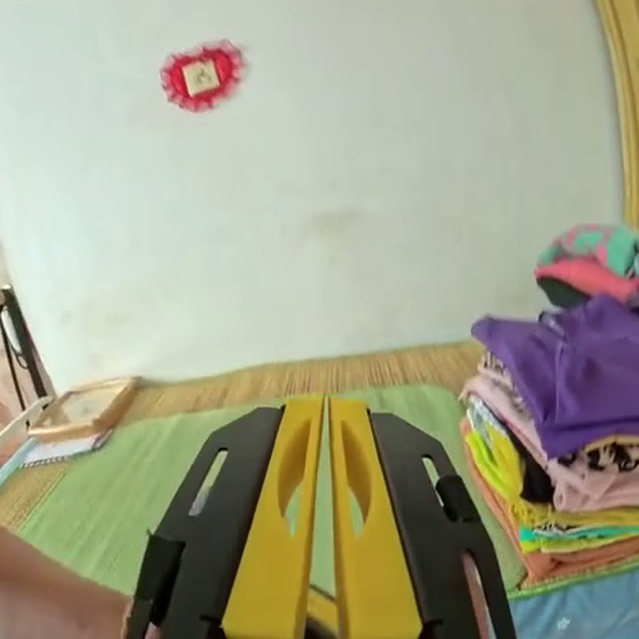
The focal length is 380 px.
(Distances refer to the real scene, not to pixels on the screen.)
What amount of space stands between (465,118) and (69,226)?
147.3cm

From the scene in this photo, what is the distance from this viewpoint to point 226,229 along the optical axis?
133.3 cm

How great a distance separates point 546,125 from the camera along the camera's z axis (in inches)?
47.67

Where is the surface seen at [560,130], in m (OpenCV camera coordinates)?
(0.867, -0.747, 1.212)

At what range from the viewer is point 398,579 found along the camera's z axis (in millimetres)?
60

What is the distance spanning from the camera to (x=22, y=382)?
159.8 centimetres

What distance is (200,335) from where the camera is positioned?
1.45m

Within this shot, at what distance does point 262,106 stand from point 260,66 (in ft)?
0.47

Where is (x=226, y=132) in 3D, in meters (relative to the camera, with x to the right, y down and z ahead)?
(-0.306, -0.639, 1.231)

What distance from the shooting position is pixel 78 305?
4.618 ft

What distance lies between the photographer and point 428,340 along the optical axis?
1.47 metres

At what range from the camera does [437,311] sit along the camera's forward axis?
4.700 feet

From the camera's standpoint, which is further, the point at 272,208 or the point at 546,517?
the point at 272,208

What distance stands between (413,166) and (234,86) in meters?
0.65

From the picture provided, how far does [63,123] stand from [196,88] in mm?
520

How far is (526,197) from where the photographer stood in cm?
129.8

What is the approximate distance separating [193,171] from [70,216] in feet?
1.69

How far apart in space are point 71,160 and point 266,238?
802 millimetres

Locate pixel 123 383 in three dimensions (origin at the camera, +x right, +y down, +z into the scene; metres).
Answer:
(-0.825, 0.238, 1.492)

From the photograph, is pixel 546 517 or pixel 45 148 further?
pixel 45 148
